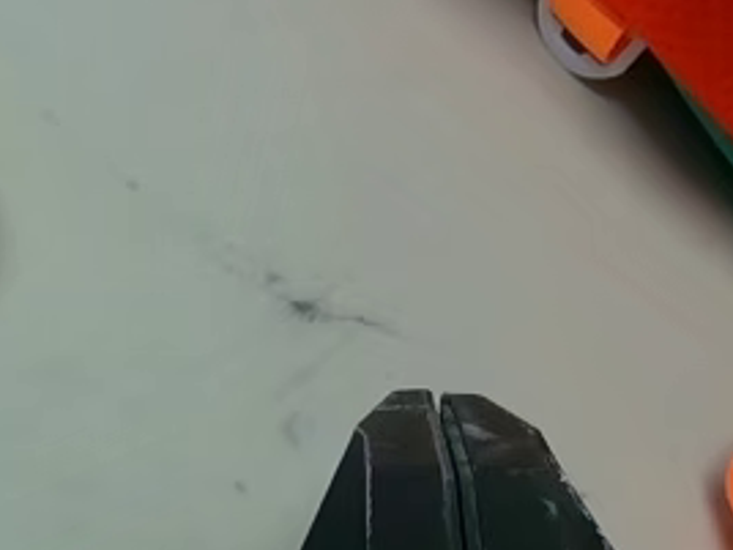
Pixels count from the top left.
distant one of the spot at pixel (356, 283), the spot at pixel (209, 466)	the spot at pixel (356, 283)
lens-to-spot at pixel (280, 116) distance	20 centimeters
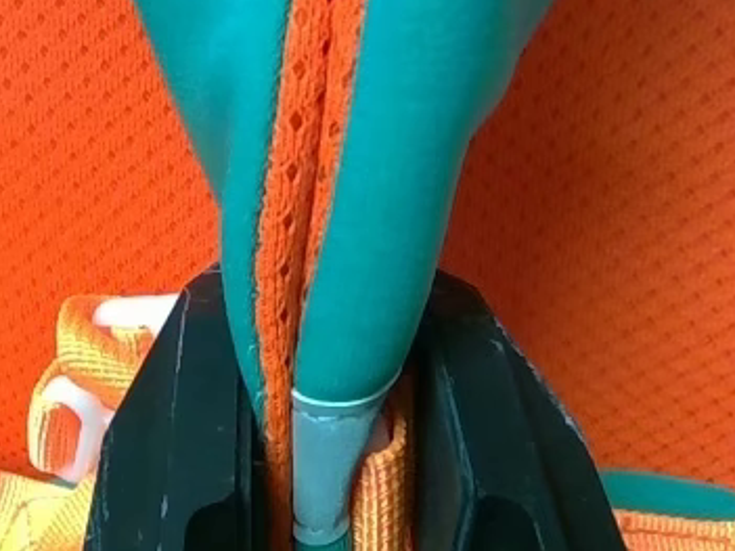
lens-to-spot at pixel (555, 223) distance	12 centimeters
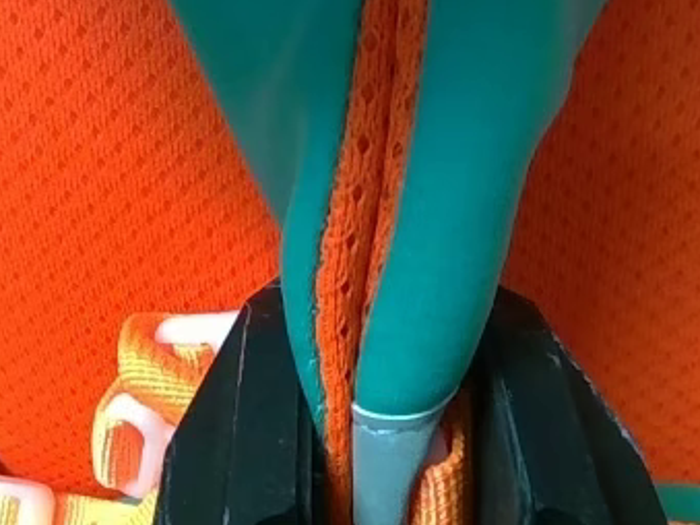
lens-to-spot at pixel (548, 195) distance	12 centimeters
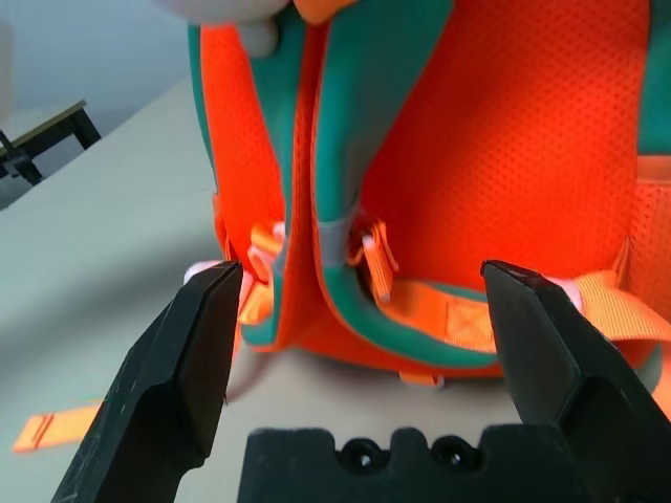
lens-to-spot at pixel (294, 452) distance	6 centimeters
